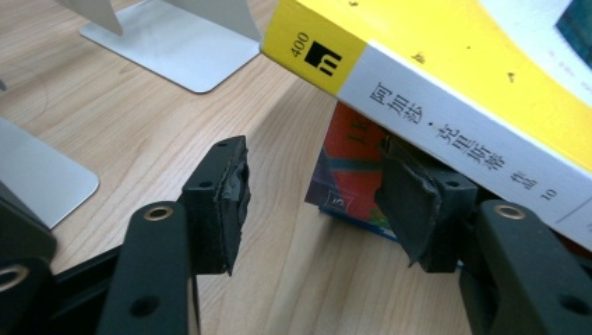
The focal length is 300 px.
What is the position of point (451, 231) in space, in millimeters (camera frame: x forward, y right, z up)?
(77, 40, -16)

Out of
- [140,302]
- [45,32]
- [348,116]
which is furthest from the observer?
[45,32]

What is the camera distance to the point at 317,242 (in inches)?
6.39

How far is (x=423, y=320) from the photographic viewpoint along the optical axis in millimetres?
145

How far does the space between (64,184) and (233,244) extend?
0.13 m

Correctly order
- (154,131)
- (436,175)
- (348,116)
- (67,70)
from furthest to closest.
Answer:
(67,70)
(154,131)
(348,116)
(436,175)

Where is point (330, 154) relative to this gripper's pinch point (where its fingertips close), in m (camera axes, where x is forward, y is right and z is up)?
(0.023, 0.005, 0.008)

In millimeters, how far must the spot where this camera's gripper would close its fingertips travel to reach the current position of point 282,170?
79

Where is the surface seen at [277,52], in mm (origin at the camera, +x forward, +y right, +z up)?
(74, -5, 28)

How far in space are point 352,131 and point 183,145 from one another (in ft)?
0.36

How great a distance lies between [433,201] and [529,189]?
0.085ft

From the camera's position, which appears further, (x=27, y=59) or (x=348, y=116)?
(x=27, y=59)

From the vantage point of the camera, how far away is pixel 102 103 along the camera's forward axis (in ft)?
0.67

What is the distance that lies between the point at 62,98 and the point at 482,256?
0.25 meters

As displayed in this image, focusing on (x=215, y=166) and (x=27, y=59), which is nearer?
(x=215, y=166)

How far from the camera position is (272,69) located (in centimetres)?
25.0

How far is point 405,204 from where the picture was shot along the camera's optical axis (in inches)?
3.54

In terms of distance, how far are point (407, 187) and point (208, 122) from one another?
0.503 feet

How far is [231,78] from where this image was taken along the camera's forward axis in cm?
23.5

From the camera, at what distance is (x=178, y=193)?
0.560ft

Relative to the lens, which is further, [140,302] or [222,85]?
[222,85]

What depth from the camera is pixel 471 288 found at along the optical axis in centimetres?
7.1

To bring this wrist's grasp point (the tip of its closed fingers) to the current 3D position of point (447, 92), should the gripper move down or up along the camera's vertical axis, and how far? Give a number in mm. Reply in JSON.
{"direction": "up", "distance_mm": 19}

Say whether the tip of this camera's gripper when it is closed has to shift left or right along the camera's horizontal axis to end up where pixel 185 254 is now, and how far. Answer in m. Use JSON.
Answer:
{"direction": "left", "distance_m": 0.032}

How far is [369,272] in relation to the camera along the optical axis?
0.15 metres

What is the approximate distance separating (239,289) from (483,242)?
0.365 ft

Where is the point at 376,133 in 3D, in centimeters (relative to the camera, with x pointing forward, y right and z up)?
(14.6, 3.9, 1.7)
